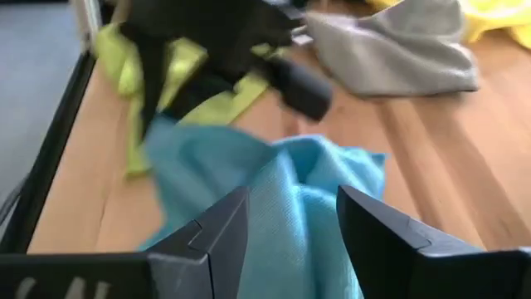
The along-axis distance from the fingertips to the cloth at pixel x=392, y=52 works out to 23 centimeters.
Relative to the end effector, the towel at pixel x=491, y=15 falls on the right.
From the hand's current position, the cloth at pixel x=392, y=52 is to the right.
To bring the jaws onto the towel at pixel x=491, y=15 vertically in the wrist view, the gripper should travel 10 centimeters up.
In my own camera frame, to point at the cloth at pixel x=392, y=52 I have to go up.
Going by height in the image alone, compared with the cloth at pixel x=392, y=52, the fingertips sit lower.
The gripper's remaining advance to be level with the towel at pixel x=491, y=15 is 29 centimeters.
